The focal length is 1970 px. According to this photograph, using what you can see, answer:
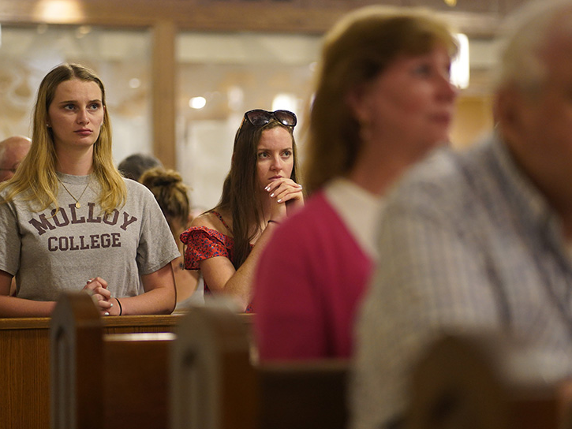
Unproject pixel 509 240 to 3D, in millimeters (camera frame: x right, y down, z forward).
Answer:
(298, 35, 2629)

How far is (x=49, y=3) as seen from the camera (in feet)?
50.1

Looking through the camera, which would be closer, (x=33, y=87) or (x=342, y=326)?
(x=342, y=326)

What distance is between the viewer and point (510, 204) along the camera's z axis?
2.71 m

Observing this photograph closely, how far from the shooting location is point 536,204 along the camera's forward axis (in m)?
2.69

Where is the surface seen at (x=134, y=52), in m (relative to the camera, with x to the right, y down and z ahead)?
(-1.22, -1.31, 15.89)

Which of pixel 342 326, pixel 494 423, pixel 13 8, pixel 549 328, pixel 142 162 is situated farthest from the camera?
pixel 13 8

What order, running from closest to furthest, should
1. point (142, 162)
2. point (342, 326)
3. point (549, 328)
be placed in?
point (549, 328)
point (342, 326)
point (142, 162)

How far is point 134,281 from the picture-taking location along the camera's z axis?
22.1 feet

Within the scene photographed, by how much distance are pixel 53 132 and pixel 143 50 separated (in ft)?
30.1

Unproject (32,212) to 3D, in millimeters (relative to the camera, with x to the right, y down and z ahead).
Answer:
(-835, -7, 6478)

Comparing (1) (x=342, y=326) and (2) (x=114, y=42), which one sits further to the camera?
(2) (x=114, y=42)

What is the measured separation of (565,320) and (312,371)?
14.4 inches

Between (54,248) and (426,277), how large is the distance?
4.09 meters

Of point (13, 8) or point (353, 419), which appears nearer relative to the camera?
point (353, 419)

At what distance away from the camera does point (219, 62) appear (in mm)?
16253

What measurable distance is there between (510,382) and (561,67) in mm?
889

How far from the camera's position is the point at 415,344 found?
2446 mm

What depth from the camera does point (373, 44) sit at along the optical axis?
3343 millimetres

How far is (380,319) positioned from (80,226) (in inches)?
160

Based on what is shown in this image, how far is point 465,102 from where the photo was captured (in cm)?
1739

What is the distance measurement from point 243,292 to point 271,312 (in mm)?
3211

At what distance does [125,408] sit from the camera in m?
3.94
